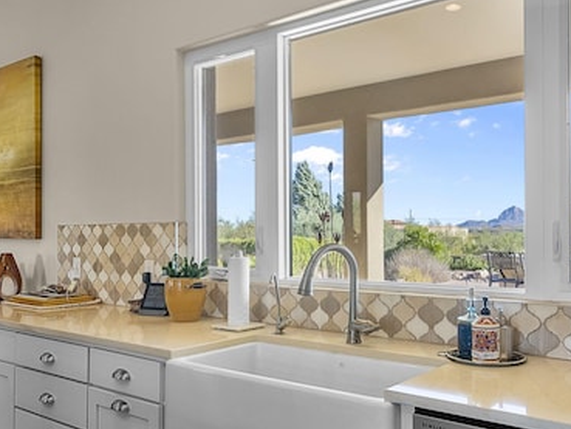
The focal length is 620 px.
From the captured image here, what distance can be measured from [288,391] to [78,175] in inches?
90.3

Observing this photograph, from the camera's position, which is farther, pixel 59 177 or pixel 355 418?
pixel 59 177

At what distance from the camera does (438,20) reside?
2.22 metres

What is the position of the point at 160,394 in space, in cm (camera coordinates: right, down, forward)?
(-41, 59, 207)

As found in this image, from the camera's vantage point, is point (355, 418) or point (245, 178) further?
point (245, 178)

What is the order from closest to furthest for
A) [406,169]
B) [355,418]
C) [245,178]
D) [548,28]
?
1. [355,418]
2. [548,28]
3. [406,169]
4. [245,178]

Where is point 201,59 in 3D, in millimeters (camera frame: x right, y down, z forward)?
(-388, -726, 2933)

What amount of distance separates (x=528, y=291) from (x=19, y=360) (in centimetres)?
211

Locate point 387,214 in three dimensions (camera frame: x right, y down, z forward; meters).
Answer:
(0.40, 0.00, 2.40)

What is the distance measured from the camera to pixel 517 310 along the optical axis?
184 centimetres

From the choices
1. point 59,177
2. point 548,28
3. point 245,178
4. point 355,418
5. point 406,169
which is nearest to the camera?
point 355,418

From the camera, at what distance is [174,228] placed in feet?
9.74

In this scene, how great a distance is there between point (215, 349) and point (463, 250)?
0.94 meters

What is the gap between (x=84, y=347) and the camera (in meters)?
2.39

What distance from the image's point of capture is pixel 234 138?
114 inches

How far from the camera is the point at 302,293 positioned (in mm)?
2055

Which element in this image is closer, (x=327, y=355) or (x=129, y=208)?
(x=327, y=355)

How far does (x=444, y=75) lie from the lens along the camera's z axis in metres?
2.25

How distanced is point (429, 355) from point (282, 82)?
135 centimetres

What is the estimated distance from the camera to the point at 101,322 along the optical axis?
2699 mm

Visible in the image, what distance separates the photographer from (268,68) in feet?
8.76

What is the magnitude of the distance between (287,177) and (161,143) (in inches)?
29.0

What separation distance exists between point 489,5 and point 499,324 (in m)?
1.08
